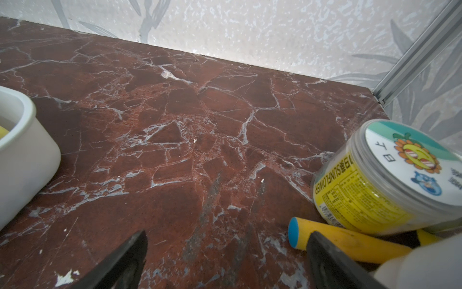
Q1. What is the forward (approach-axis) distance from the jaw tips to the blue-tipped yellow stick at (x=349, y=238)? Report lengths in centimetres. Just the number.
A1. 3.4

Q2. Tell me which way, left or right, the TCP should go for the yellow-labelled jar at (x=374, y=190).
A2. right

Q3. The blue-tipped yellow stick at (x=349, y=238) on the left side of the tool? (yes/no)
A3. No

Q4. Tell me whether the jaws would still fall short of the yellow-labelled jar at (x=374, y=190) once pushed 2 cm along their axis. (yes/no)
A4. Yes

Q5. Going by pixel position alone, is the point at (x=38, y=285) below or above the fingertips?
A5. Below

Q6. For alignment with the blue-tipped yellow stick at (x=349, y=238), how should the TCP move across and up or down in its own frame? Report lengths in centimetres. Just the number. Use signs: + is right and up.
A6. [11.1, -4.6]

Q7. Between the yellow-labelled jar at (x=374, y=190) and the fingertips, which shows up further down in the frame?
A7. The fingertips

